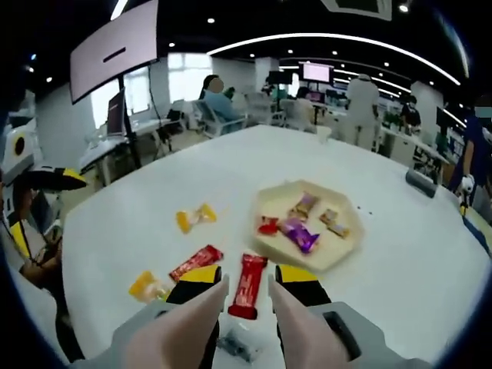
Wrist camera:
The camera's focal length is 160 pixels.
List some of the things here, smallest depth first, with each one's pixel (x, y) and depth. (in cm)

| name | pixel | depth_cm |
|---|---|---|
| yellow wrapped candy | [147, 288] | 16.1 |
| red candy bar | [246, 296] | 17.1 |
| red candy bar | [208, 255] | 22.3 |
| purple wrapped candy | [293, 228] | 24.9 |
| brown wrapped candy | [340, 230] | 25.6 |
| red candy bar | [267, 226] | 26.1 |
| yellow wrapped candy | [185, 221] | 27.8 |
| brown wrapped candy | [328, 217] | 28.1 |
| brown wrapped candy | [301, 211] | 29.3 |
| beige octagonal tray | [276, 201] | 33.5 |
| white cup | [324, 133] | 67.6 |
| office chair | [214, 127] | 179.1 |
| large display screen | [313, 71] | 200.5 |
| office chair | [296, 118] | 204.6 |
| office chair | [259, 106] | 223.6 |
| computer monitor | [314, 96] | 226.9 |
| computer monitor | [275, 77] | 311.0 |

